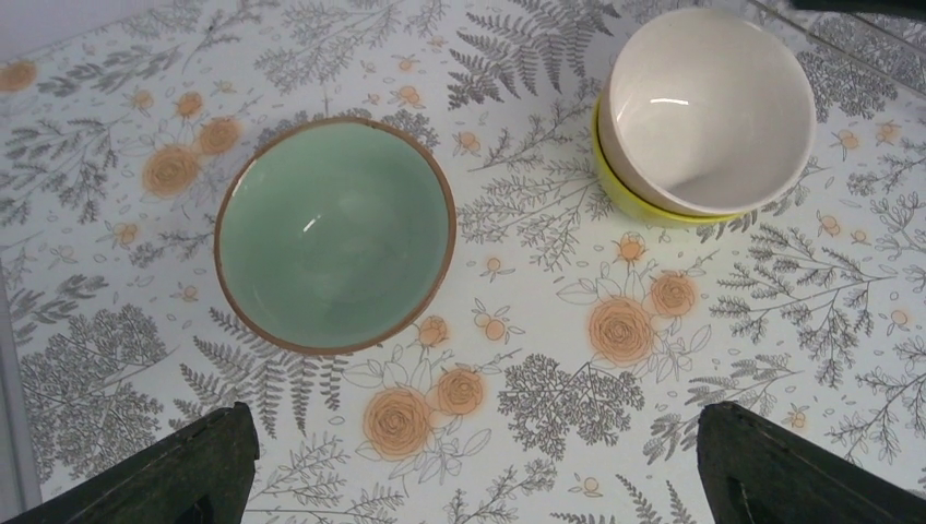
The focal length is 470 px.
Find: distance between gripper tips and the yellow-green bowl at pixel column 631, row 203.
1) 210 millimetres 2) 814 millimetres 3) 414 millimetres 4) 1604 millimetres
1) 210 millimetres
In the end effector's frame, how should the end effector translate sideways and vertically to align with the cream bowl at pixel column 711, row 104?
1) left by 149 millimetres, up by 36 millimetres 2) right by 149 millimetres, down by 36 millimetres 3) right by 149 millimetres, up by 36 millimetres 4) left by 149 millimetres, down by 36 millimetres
3) right by 149 millimetres, up by 36 millimetres
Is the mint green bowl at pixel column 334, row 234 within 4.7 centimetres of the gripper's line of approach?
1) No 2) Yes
1) No
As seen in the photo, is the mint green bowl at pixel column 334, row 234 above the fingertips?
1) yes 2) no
1) yes
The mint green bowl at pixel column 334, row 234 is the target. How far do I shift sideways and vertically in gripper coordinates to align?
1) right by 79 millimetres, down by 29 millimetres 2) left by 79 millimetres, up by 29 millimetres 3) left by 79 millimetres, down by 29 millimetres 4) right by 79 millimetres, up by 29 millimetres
3) left by 79 millimetres, down by 29 millimetres
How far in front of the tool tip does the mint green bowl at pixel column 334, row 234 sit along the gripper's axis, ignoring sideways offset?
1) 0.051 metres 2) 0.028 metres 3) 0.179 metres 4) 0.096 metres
3) 0.179 metres
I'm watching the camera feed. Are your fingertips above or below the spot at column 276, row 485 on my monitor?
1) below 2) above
2) above
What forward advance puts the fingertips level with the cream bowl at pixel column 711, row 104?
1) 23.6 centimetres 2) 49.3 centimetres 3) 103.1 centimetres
1) 23.6 centimetres
